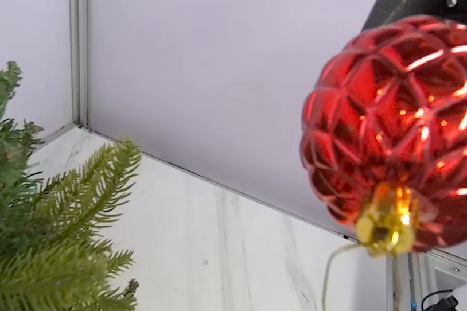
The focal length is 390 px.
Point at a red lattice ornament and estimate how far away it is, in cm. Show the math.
Position in the image: (413, 104)
Endpoints: (396, 252), (433, 17)
Apparent span = √((433 − 396)² + (252 − 17)²) = 238 px
True span ≈ 5.5 cm
Distance from the camera = focal length × true span ÷ apparent span = 390 × 5.5 ÷ 238 = 9.0 cm
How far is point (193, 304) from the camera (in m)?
0.572
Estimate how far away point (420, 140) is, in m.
0.083
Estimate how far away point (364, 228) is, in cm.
8.6
